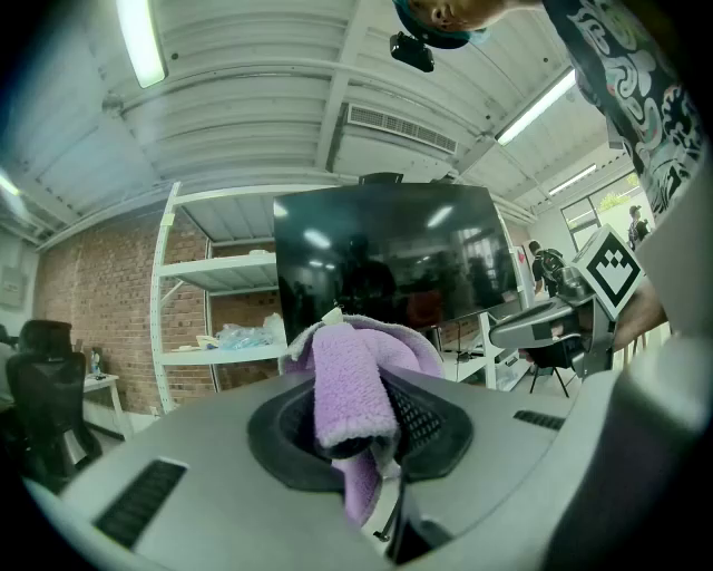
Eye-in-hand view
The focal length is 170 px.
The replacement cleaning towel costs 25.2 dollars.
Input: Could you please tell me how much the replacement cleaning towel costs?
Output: 25.2 dollars
Input: For the log: distance between the surface at (338, 281) and the surface at (349, 347) in centimeters? Number only.
Output: 59.6
Input: Could you tell me how far apart the surface at (347, 244) and the surface at (370, 286) really are in centimeters? Number only.
Output: 19.9
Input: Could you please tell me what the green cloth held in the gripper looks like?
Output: The cloth is purple, not green, and looks fluffy.
Input: Between the folded purple cloth located at (351, 390) and the surface at (267, 354), how far is it in centimeters? Number only.
Output: 74.3
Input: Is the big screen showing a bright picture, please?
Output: No, the big screen is dark and only shows reflections.
Input: Estimate the camera's range to the surface at (347, 244). I need it in centimeters. Number only.
Output: 69.6
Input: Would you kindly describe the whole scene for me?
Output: This is a wide, fisheye view of an indoor workspace with brick walls, a pale ceiling and bright strip lights. A gripper holds a soft cloth in front of a large screen and some shelving. A person in a patterned top leans in at the right, and an office chair stands on the left.
